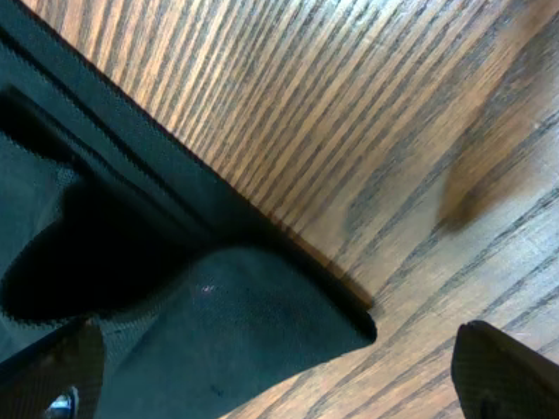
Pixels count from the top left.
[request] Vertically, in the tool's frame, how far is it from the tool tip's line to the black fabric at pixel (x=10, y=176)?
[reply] The gripper's vertical error to the black fabric at pixel (x=10, y=176), expressed in its own frame, is 0.011 metres up.
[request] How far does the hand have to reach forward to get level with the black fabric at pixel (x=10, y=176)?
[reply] Moving straight along its axis, the tool tip reaches the level of the black fabric at pixel (x=10, y=176) after 0.059 metres.
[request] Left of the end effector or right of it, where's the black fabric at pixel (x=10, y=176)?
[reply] For alignment with the black fabric at pixel (x=10, y=176), the direction of travel is left.
